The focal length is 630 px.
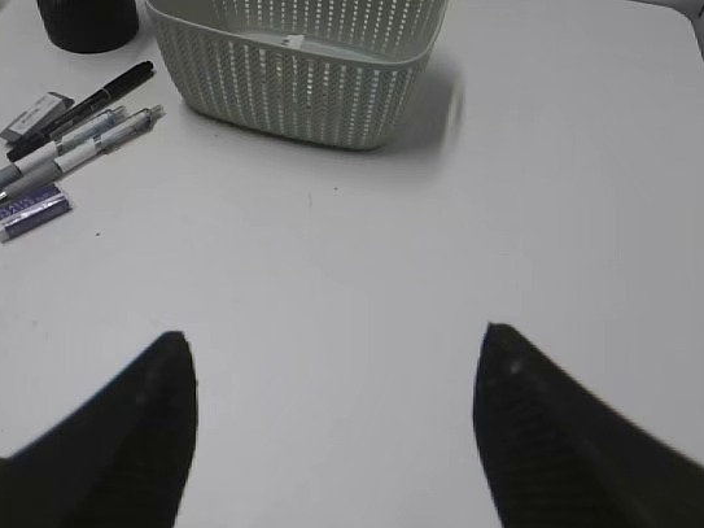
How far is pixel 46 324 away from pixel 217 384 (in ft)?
0.362

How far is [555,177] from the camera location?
48.9cm

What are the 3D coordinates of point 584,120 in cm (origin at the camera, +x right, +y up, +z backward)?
(19.4, 12.1, -53.4)

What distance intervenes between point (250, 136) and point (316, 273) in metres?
0.138

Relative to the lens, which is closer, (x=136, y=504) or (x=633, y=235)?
(x=136, y=504)

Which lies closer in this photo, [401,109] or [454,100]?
[401,109]

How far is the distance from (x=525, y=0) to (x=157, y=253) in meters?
0.455

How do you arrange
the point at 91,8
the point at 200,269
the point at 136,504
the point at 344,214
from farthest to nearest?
1. the point at 91,8
2. the point at 344,214
3. the point at 200,269
4. the point at 136,504

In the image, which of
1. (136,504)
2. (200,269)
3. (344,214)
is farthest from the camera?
(344,214)

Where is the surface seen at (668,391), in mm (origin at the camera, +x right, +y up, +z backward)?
(188, -76, -386)

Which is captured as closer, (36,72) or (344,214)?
(344,214)

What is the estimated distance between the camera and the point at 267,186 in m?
0.459

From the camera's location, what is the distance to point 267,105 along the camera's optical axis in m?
0.455

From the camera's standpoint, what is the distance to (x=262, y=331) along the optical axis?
387mm

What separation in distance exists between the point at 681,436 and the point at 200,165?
0.357 m

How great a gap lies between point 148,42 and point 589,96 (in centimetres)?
38.4

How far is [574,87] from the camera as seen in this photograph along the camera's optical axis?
0.558m

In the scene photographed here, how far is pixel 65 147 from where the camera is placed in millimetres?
460

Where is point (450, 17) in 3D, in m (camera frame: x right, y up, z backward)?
(0.095, 0.238, -0.610)

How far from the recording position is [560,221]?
462 millimetres

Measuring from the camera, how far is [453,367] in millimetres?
384

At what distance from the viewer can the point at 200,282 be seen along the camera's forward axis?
0.405 meters

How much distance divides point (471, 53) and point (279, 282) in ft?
1.002
